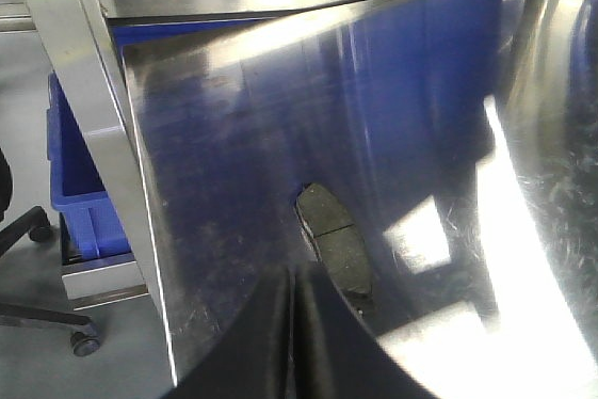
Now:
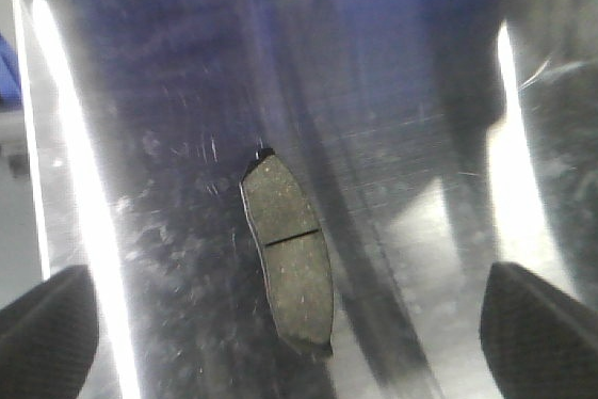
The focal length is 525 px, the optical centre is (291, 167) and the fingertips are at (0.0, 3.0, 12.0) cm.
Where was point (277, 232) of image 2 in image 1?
[323, 227]
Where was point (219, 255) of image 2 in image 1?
[281, 250]
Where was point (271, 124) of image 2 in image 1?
[310, 169]
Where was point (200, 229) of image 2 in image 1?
[267, 236]
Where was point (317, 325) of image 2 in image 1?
[360, 283]
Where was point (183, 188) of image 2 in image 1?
[252, 212]
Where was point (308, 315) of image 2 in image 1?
[352, 276]
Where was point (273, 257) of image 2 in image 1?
[322, 242]
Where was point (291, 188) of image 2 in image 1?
[330, 200]
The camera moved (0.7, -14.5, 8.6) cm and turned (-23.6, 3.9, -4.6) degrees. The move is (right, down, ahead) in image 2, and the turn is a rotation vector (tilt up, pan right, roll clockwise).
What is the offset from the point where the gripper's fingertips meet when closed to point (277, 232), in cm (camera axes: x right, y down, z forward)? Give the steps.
Match in image 1: (323, 227)
Lens distortion: small
Corrected for the turn = (323, 227) rotated by (23.6, -3.9, 4.6) degrees = (291, 7)
Disparity in y = 7 − 232 = -225 px
Pixels from centre = 7 − 167 = -160 px
Depth = (focal length × move down − pixels from centre × move ahead) ÷ disparity = (525 × (-14.5) − (-160) × 8.6) ÷ (-225) = (-7612.5 − (-1376)) ÷ (-225) = -6236.5 ÷ (-225) = 27.7 cm
Right of the camera = (x − centre x) × depth ÷ focal length = (277 − 291) × 27.7 ÷ 525 = -0.7 cm
Down from the camera = (y − centre y) × depth ÷ focal length = (232 − 167) × 27.7 ÷ 525 = 3.4 cm
Offset = (right, down, depth) − fingertips = (-0.7, 3.4, 27.7) − (0.0, 3.0, 12.0) = (-0.7, 0.4, 15.7) cm
Between the fingers? no
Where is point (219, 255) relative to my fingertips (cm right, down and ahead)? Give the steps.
Match in image 1: (281, 250)
Lens distortion: small
Corrected for the turn = (281, 250) rotated by (23.6, -3.9, 4.6) degrees = (246, 28)
Disparity in y = 28 − 255 = -227 px
Pixels from centre = 28 − 167 = -139 px
Depth = (focal length × move down − pixels from centre × move ahead) ÷ disparity = (525 × (-14.5) − (-139) × 8.6) ÷ (-227) = (-7612.5 − (-1195.4)) ÷ (-227) = -6417.1 ÷ (-227) = 28.3 cm
Right of the camera = (x − centre x) × depth ÷ focal length = (219 − 291) × 28.3 ÷ 525 = -3.9 cm
Down from the camera = (y − centre y) × depth ÷ focal length = (255 − 167) × 28.3 ÷ 525 = 4.7 cm
Offset = (right, down, depth) − fingertips = (-3.9, 4.7, 28.3) − (0.0, 3.0, 12.0) = (-3.9, 1.7, 16.3) cm
Between the fingers? no
